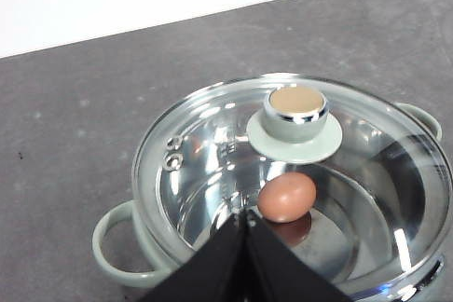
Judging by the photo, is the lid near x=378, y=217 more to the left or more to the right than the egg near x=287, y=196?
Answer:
Right
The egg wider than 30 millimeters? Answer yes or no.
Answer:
Yes
